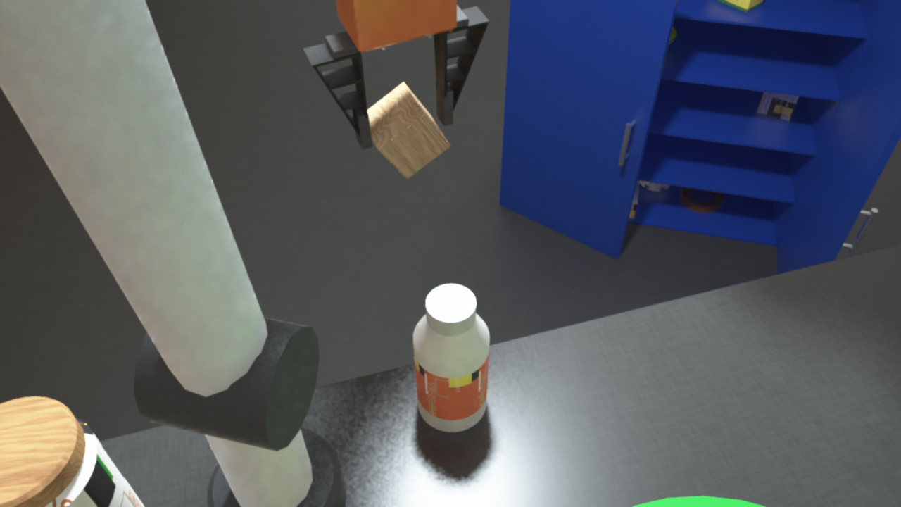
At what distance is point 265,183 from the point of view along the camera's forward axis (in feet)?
6.476

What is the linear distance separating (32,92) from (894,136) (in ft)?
4.128

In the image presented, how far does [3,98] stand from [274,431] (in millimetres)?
2447

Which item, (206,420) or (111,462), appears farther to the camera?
(111,462)

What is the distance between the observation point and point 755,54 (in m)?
1.605

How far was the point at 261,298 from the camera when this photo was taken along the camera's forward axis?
1679 millimetres

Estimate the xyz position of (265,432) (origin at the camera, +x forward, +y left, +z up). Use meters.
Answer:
(0.316, 0.082, -0.079)

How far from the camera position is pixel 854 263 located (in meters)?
0.590

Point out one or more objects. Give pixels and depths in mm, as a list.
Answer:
- block [405,131]: 547 mm

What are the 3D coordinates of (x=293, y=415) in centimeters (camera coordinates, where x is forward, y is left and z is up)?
(34.4, 7.6, -7.8)

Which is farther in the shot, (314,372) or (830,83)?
(830,83)

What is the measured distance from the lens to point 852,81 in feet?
4.705

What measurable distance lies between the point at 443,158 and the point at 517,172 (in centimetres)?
32.9

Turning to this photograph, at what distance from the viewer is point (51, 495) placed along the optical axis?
320 mm

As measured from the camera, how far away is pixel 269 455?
1.195 ft

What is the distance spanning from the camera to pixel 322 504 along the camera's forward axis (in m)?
0.412

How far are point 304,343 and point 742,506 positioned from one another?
0.927 ft

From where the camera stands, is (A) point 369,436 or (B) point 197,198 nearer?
(B) point 197,198
